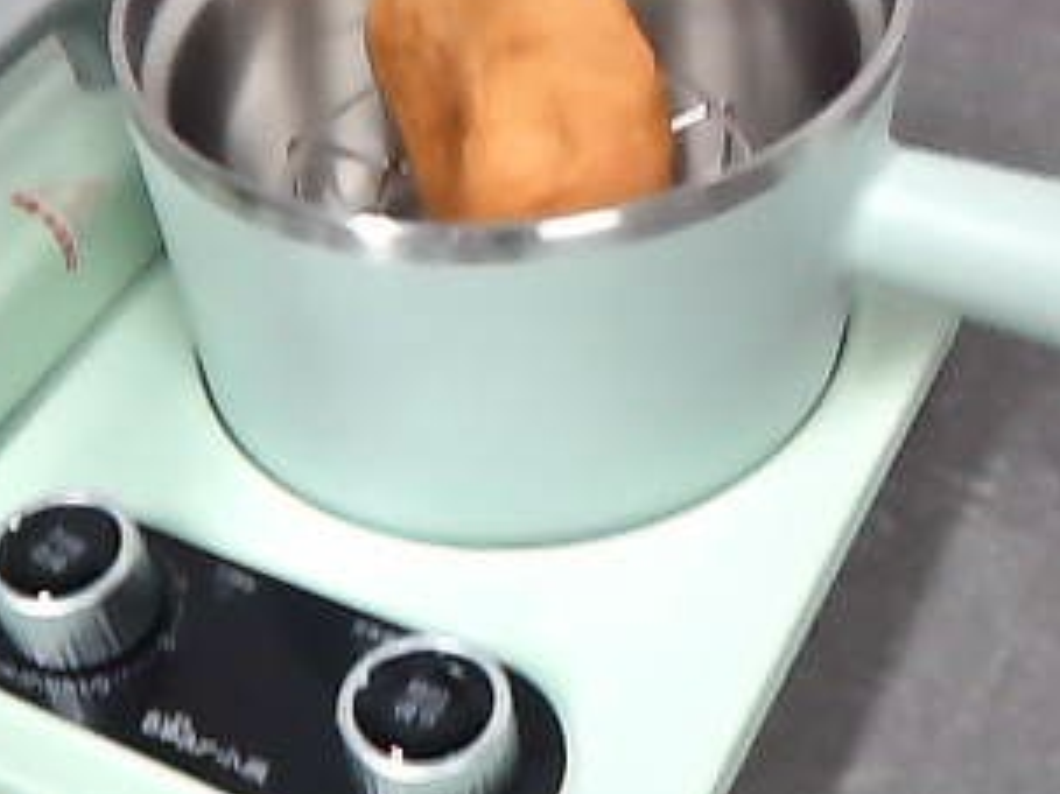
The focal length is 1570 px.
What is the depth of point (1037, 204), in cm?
29.2
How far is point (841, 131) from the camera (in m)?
0.283
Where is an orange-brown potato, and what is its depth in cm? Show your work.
Pixel: (512, 64)
Edges: (382, 98), (648, 39)
Apparent size = √((648 - 382)² + (98 - 39)²) = 272 px
Real size ≈ 5.8 cm
Depth = focal length × real size / apparent size = 1570 × 5.8 / 272 = 33.5 cm
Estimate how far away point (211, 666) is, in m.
0.324
